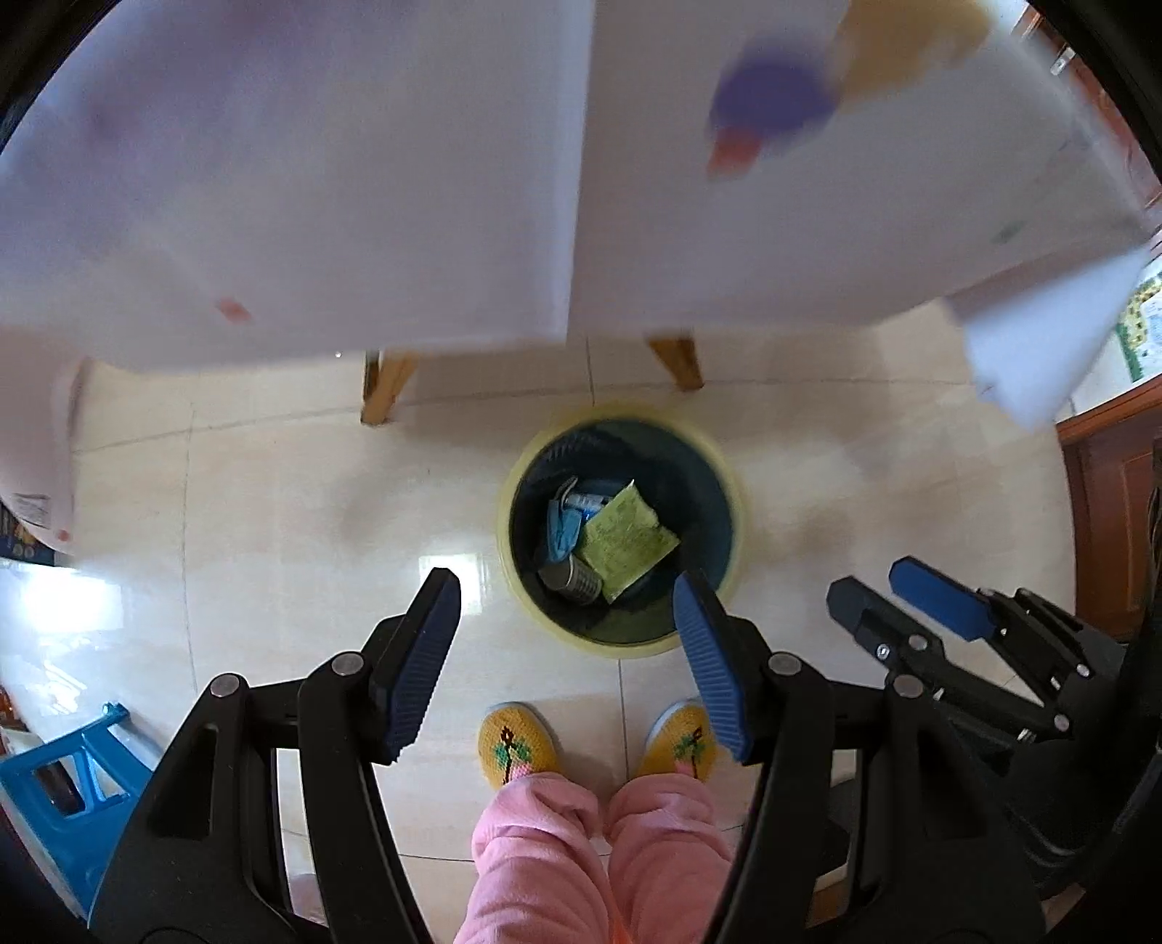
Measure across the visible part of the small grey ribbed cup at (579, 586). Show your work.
Physical span ≈ 8.1 cm
Edge pixels: (549, 562), (596, 600)
Apparent span = √((596 − 549)² + (600 − 562)²) = 60 px
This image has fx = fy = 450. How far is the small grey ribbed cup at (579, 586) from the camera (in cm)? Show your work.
Depth = focal length × physical span / apparent span = 450 × 8.1 / 60 = 60.8 cm
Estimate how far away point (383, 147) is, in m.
0.070
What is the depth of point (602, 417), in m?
0.448
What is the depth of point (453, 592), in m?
0.113
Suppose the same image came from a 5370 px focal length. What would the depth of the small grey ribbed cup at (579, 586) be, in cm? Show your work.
Depth = focal length × physical span / apparent span = 5370 × 8.1 / 60 = 725.0 cm
